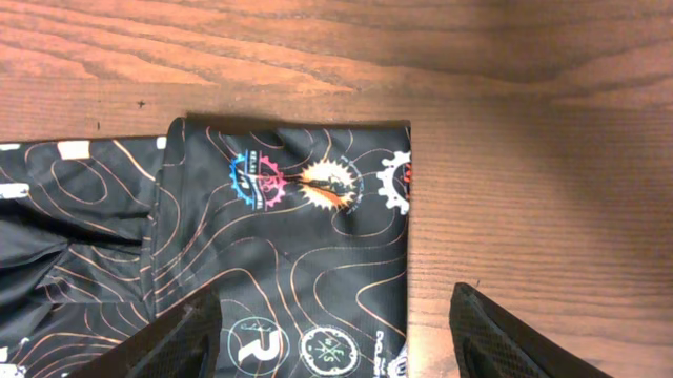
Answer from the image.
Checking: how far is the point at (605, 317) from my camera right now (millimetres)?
Roughly 243 mm.
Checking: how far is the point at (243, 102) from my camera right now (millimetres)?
Roughly 256 mm.
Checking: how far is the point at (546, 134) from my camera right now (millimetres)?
Roughly 243 mm.
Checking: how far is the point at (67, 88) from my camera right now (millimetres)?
Roughly 265 mm.
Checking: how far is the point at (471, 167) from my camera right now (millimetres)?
Roughly 247 mm.
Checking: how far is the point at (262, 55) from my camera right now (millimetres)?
Roughly 255 mm.
